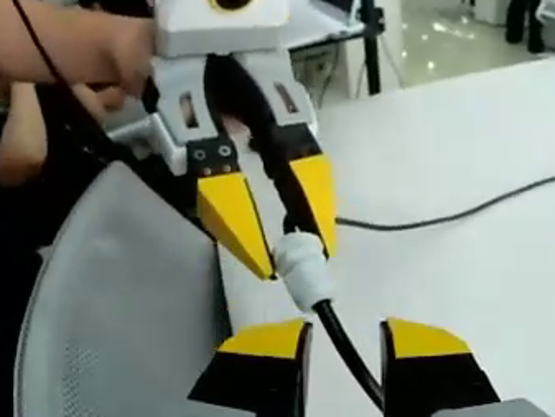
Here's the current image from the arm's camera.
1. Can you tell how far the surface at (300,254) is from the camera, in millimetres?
138 mm
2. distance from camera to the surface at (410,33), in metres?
3.220 m
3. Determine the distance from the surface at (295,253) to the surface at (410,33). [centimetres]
388.0 cm
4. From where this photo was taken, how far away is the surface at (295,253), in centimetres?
13.8 cm
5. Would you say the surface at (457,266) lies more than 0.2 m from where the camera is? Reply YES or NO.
YES
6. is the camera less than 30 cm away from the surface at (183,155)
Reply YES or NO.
YES
